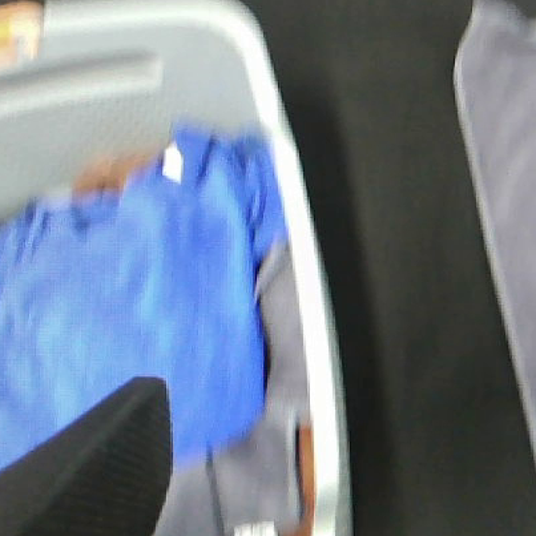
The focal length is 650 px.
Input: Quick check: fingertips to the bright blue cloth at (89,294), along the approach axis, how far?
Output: 28 cm.
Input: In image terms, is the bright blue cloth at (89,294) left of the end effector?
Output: Yes.
